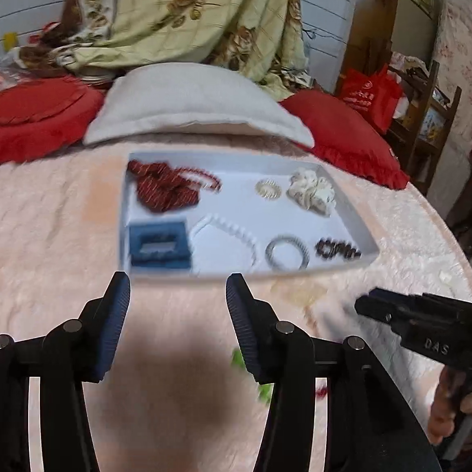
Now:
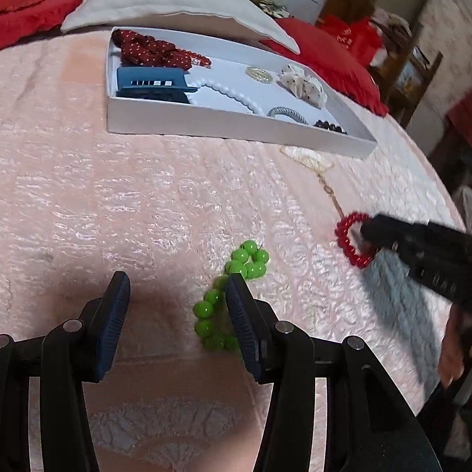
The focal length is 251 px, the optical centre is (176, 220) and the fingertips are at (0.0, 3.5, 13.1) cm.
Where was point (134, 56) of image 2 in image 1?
[146, 195]
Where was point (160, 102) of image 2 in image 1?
[164, 270]
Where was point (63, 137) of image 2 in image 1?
[85, 291]
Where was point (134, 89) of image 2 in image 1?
[143, 255]
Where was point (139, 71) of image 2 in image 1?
[148, 226]
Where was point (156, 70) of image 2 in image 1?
[164, 222]
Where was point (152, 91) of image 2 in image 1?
[158, 256]
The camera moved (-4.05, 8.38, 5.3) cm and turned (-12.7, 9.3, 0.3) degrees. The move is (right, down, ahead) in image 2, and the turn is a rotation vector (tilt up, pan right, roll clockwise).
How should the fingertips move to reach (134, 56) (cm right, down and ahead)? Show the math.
In image 1: (146, 195)
Lens distortion: too large to triangulate
Depth by eye ≈ 22.2 cm
Right of the camera ≈ -4.5 cm
Down from the camera ≈ -17.3 cm
From the fingertips = (right, down, depth) - fingertips = (-4.5, -17.3, 22.2) - (0.0, 3.5, 13.1) = (-4.5, -20.8, 9.1) cm
Between the fingers? no
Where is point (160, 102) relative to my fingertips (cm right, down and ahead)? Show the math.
In image 1: (164, 270)
Lens distortion: too large to triangulate
Depth by eye ≈ 16.6 cm
Right of the camera ≈ -1.2 cm
Down from the camera ≈ -8.5 cm
From the fingertips = (right, down, depth) - fingertips = (-1.2, -8.5, 16.6) - (0.0, 3.5, 13.1) = (-1.2, -12.0, 3.5) cm
Between the fingers? no
